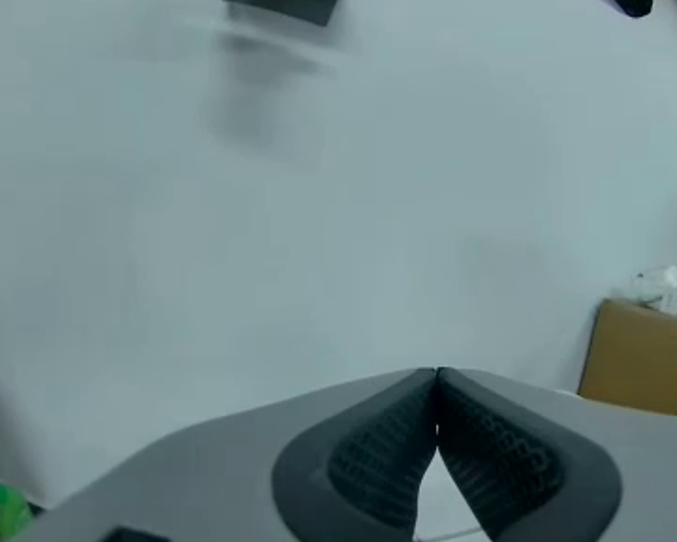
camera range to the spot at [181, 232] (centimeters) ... 40.8
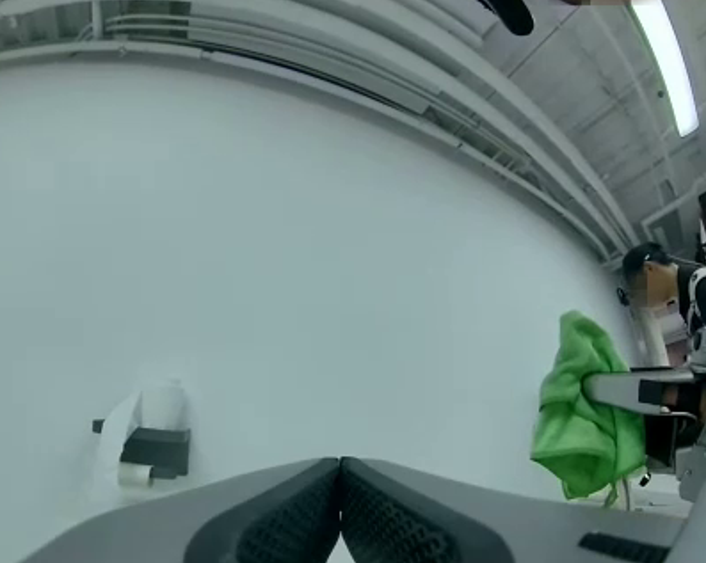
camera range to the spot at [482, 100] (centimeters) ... 130.7
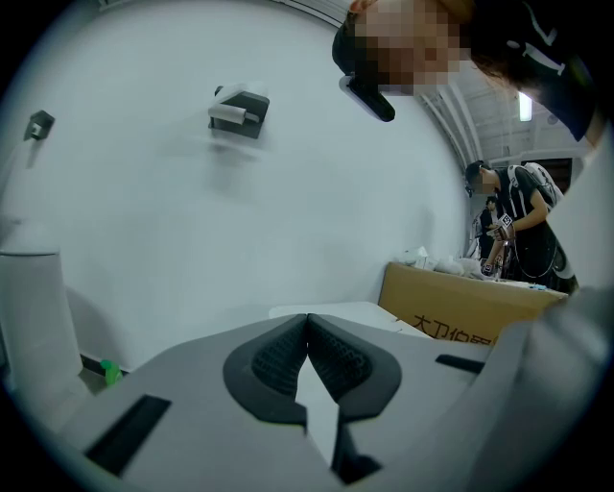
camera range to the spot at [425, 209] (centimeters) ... 89.8
